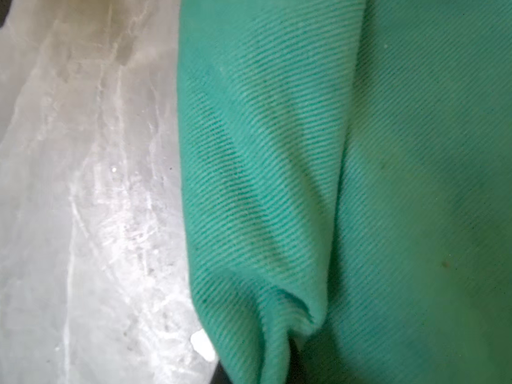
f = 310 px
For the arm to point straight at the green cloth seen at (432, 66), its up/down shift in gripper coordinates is 74 mm up.
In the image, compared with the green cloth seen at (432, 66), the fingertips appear lower.
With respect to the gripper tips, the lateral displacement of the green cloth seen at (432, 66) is 56 mm to the right.
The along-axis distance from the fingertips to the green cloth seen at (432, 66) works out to 39 mm.
